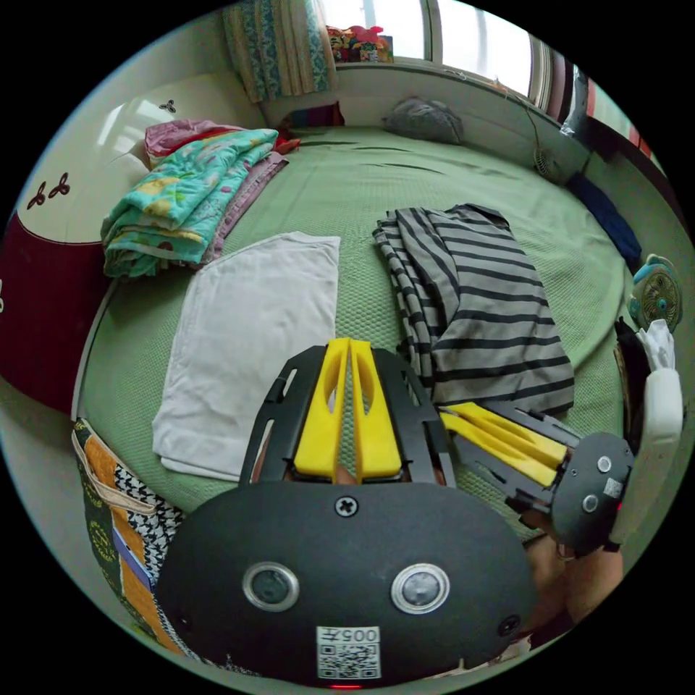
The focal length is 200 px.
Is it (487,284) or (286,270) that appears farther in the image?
(286,270)

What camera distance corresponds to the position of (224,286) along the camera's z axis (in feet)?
1.069

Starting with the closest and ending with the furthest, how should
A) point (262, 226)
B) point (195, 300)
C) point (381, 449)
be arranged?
point (381, 449) → point (195, 300) → point (262, 226)

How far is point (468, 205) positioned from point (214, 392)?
60.3 centimetres

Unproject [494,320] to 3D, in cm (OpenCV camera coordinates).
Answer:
(21.4, -4.6, 25.0)

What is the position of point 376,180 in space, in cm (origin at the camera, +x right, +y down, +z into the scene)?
(7.7, -48.2, 45.0)

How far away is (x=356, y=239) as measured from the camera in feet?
1.139

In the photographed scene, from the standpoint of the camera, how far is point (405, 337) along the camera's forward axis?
0.874ft

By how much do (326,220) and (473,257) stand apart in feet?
0.994

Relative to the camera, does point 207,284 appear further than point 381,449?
Yes

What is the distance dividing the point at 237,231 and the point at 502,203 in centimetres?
76.7

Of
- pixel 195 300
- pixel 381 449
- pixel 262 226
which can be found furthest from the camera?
pixel 262 226

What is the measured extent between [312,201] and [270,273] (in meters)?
0.261

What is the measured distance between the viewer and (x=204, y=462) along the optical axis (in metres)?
0.228

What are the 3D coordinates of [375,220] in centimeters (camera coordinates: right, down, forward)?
(5.5, -27.2, 36.9)

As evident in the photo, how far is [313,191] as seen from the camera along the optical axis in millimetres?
446

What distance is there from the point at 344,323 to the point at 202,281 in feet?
1.022

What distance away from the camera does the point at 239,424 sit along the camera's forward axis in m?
0.251

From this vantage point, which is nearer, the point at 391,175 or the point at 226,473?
the point at 226,473

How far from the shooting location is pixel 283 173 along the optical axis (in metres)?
0.528

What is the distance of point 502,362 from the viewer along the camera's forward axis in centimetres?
24.4

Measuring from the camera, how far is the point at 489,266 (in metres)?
0.273

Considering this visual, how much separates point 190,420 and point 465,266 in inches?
19.15
